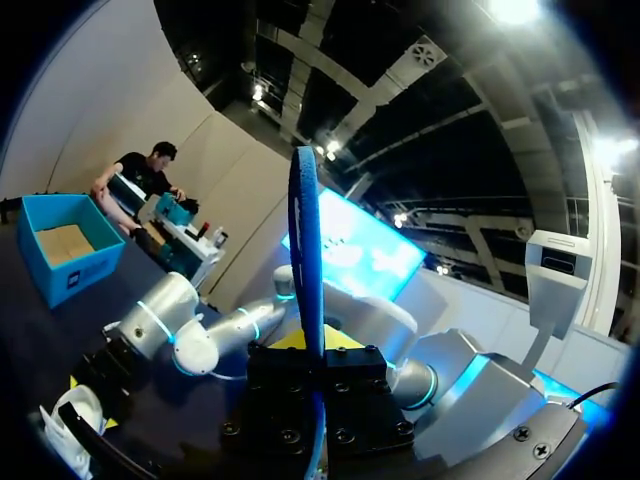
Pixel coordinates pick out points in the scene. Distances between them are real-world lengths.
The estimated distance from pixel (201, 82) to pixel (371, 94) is 4.56 meters.
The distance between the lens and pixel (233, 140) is 2.16 meters.
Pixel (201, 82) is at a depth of 3.84 meters.
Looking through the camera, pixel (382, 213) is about 6.62 meters away.
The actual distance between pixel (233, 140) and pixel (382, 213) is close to 5.44 meters.
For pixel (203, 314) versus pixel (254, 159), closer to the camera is pixel (203, 314).
